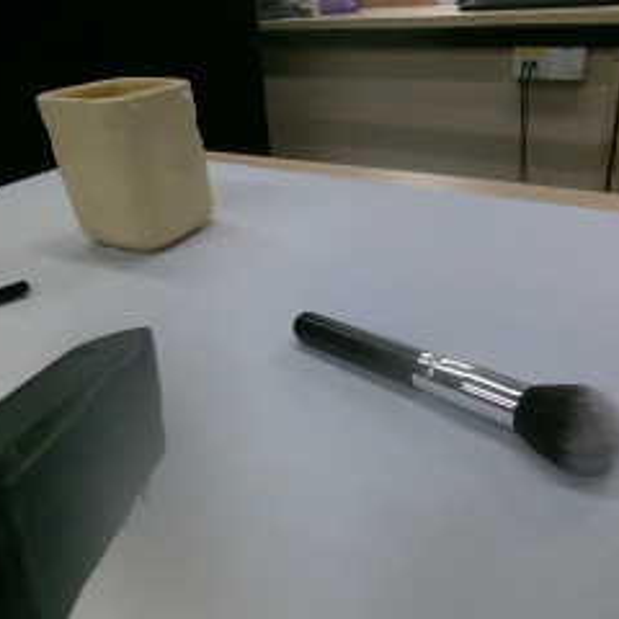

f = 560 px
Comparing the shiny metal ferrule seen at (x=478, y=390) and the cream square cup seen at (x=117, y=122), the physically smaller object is the shiny metal ferrule.
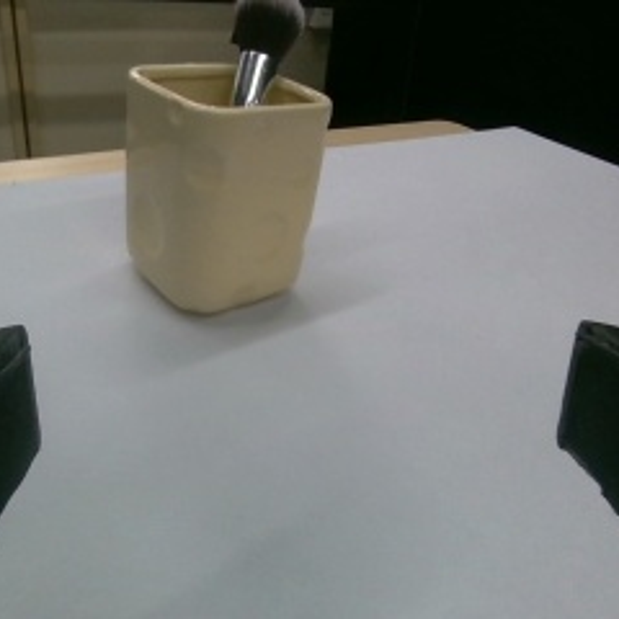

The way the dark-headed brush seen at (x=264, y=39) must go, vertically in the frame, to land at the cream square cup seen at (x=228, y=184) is down.
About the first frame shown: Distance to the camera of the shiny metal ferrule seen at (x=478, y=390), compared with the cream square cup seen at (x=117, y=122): closer.
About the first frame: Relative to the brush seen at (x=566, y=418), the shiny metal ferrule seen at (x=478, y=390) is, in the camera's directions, 1.1 inches left, 0.2 inches up and 1.2 inches forward.
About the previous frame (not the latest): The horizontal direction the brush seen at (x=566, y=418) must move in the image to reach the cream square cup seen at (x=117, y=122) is left.
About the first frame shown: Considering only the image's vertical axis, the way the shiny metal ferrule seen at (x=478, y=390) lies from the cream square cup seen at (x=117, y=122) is down.
